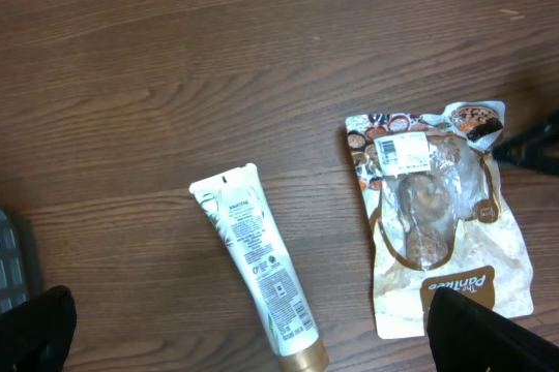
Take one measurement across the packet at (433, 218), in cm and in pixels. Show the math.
True size: about 13.4 cm
Edge pixels: (370, 228), (507, 207)
Size in pixels = sqrt((507 - 370)^2 + (228 - 207)^2) = 139 px
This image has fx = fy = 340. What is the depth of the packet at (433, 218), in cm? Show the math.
Depth = focal length * true size / size in pixels = 340 * 13.4 / 139 = 32.8 cm
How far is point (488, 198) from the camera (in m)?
0.327
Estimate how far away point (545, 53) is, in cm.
36.0
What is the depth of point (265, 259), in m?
0.332
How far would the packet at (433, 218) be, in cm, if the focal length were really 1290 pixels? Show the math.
Depth = focal length * true size / size in pixels = 1290 * 13.4 / 139 = 124.4 cm
